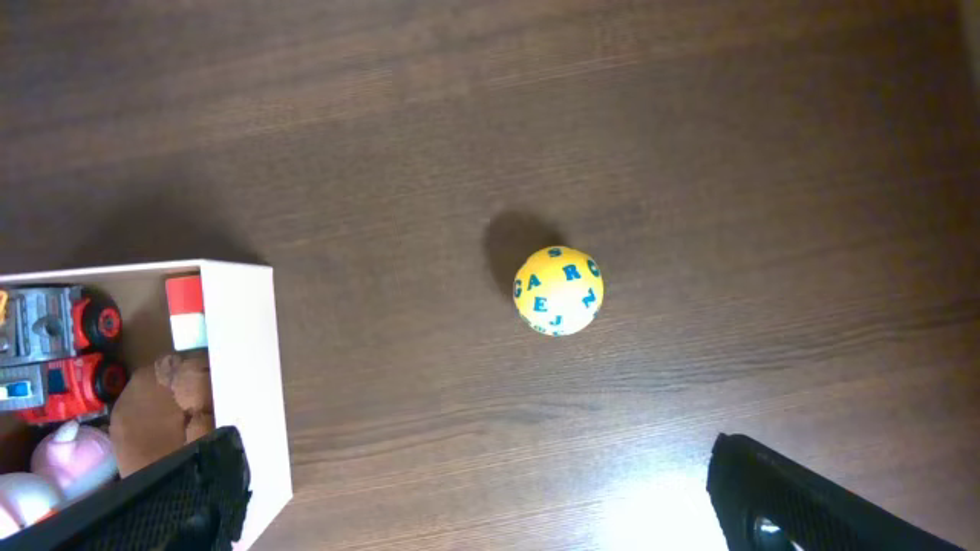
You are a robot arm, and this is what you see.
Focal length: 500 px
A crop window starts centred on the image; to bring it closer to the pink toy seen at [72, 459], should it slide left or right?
left
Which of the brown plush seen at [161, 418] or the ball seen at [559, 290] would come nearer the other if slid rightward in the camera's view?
the brown plush
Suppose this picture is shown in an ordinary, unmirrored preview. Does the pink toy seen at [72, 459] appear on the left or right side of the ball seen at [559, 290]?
left
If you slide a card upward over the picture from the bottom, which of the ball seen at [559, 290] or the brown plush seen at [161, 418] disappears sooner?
the brown plush
